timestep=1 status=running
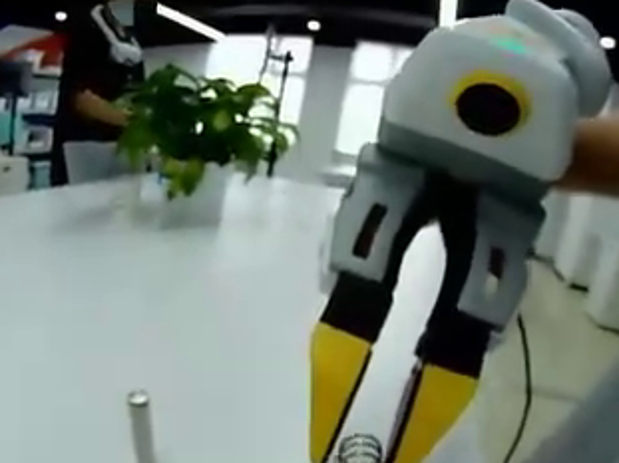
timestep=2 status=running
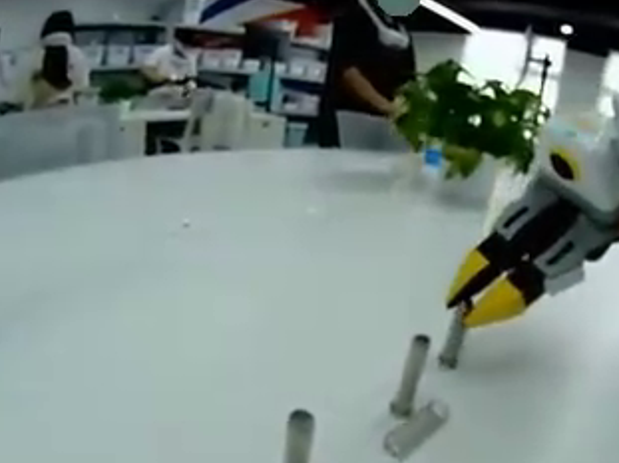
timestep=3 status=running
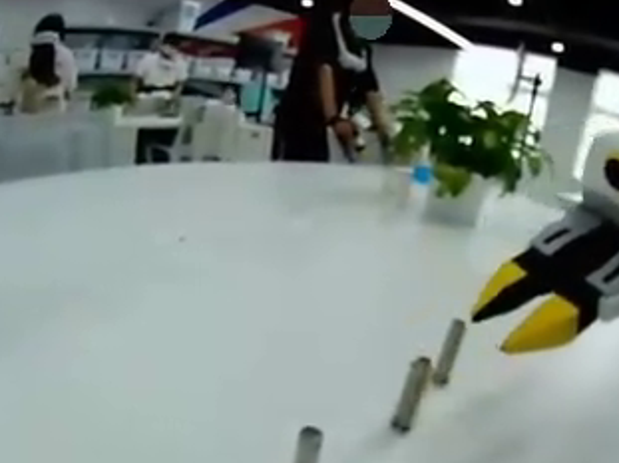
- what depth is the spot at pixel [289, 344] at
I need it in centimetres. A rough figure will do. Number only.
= 35
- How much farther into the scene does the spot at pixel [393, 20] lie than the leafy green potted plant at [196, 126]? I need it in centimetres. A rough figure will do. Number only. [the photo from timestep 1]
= 330
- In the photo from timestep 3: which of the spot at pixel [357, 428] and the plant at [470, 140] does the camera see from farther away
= plant at [470, 140]
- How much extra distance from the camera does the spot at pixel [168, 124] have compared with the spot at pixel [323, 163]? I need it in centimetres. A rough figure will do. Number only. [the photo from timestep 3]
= 117
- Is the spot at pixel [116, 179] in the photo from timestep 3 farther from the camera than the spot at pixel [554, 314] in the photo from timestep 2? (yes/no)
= yes
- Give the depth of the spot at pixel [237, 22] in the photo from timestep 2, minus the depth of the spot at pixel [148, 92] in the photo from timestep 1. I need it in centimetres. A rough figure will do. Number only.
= 386
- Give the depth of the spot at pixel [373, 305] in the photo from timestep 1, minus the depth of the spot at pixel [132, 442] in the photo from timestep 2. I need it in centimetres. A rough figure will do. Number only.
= -6
